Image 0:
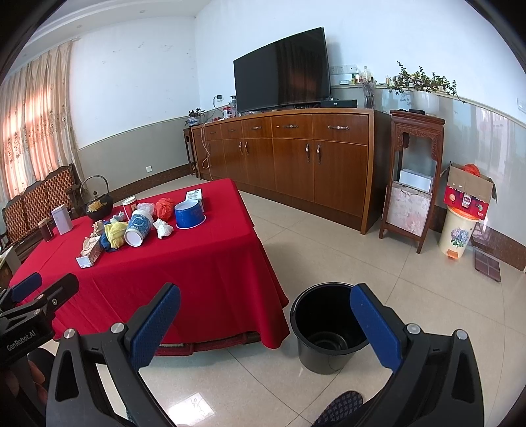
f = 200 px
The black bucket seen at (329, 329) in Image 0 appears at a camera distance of 63 cm.
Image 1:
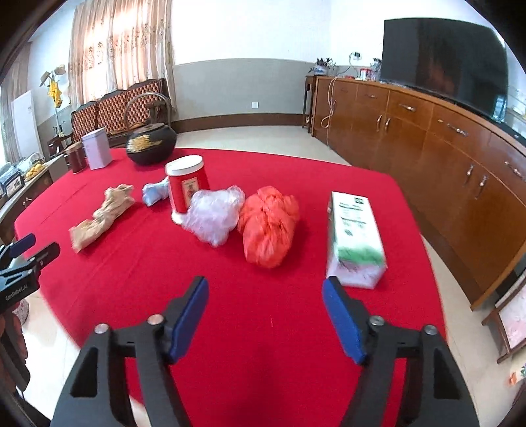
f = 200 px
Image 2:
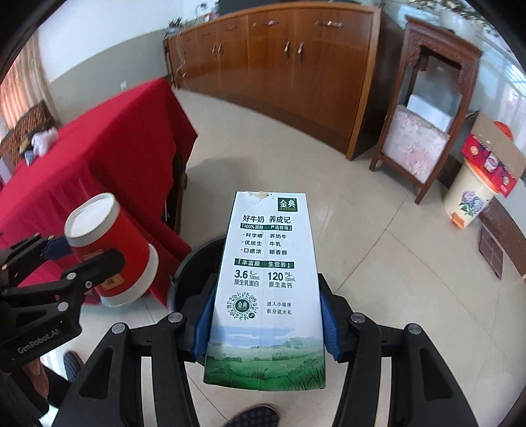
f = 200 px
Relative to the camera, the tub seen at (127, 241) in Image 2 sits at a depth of 12 cm.
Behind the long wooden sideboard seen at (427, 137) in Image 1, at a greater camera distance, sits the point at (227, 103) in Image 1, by 144 cm.
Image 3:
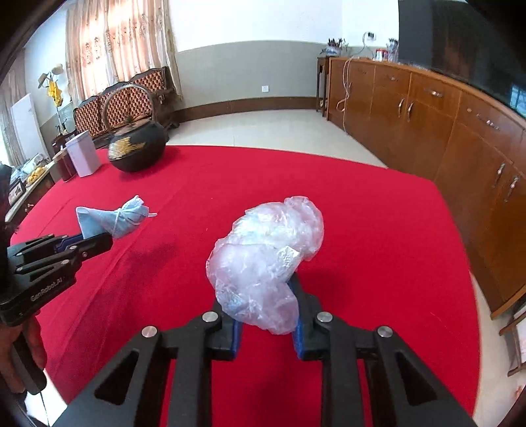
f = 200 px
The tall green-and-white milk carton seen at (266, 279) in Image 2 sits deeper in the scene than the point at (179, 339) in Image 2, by 4 cm.
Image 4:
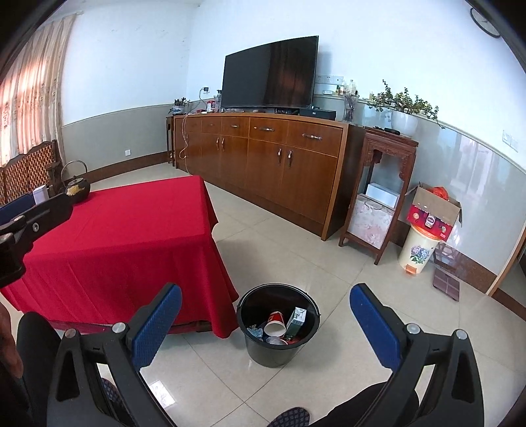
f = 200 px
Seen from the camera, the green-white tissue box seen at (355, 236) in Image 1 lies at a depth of 20 cm.
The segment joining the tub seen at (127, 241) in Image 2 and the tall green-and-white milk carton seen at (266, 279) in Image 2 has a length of 11 cm.
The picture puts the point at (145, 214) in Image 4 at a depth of 55 cm.
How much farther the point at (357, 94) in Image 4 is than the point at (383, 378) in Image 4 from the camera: 62 cm.
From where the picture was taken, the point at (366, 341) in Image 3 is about 7 cm away.
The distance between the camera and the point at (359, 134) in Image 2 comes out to 77 cm.
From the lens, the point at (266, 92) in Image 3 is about 208 cm away.
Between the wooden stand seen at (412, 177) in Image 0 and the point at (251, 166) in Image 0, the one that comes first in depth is the wooden stand seen at (412, 177) in Image 0.
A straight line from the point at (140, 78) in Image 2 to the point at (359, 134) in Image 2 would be 282 cm long.
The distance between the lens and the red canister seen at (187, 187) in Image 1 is 24 cm.
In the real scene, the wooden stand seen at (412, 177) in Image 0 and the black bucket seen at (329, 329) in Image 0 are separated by 100 cm, point to point.
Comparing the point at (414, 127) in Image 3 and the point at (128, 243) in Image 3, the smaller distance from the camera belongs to the point at (128, 243) in Image 3.
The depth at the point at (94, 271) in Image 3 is 18 cm.
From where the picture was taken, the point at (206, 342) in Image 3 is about 7 cm away.
